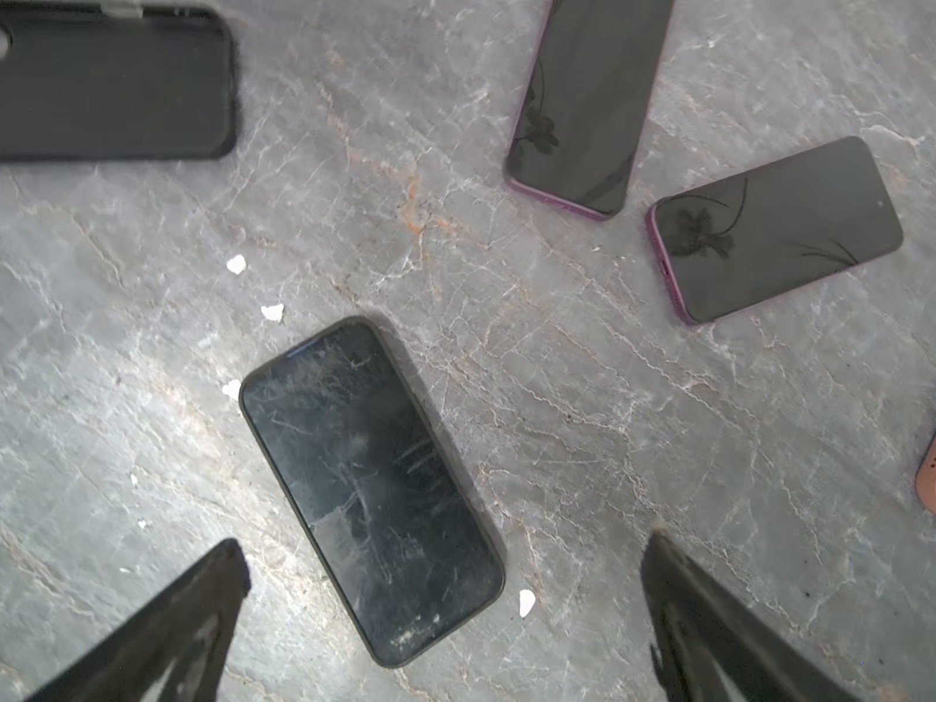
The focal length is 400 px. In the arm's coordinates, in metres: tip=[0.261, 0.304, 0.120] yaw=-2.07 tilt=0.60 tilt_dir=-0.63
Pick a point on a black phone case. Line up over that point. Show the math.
Black phone case: at (112, 81)
Spot straight below the gripper: (416, 475)
Gap right in the image ≈ -0.159 m
Gap up in the image ≈ 0.187 m
Image right, in the arm's axes = (cos(yaw), sin(yaw)) = (cos(-2.07), sin(-2.07)) = (-0.479, -0.878)
Image up, in the arm's axes = (-sin(yaw), cos(yaw)) = (0.878, -0.479)
Move = gap right · image right + gap up · image up = -0.159 · (-0.479, -0.878) + 0.187 · (0.878, -0.479) = (0.240, 0.050) m
Goal = tip + move = (0.261, 0.304) + (0.240, 0.050) = (0.501, 0.354) m
Length of the move = √(0.240² + 0.050²) = 0.245 m
Already lined up (within 0.02 m)? 0.245 ≥ 0.02, so no
